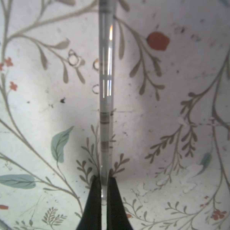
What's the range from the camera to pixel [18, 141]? 76 mm
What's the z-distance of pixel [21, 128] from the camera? 73 mm
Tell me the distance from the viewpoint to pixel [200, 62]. 71 mm
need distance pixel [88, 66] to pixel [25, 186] 95 mm
